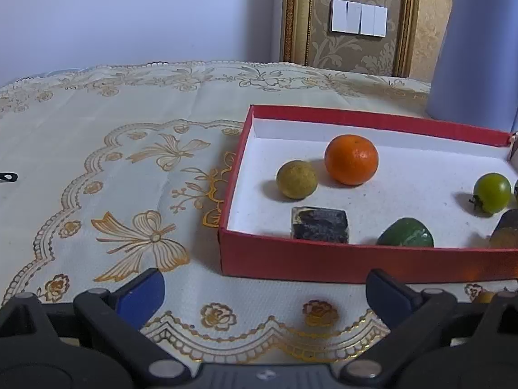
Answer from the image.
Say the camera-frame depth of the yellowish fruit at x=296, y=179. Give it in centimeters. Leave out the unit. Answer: 23.0
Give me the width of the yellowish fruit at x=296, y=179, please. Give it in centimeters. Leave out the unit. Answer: 2.8
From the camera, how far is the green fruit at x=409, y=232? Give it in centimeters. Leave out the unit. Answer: 17.6
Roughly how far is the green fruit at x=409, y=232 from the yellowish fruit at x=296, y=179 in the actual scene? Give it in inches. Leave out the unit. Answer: 3.4
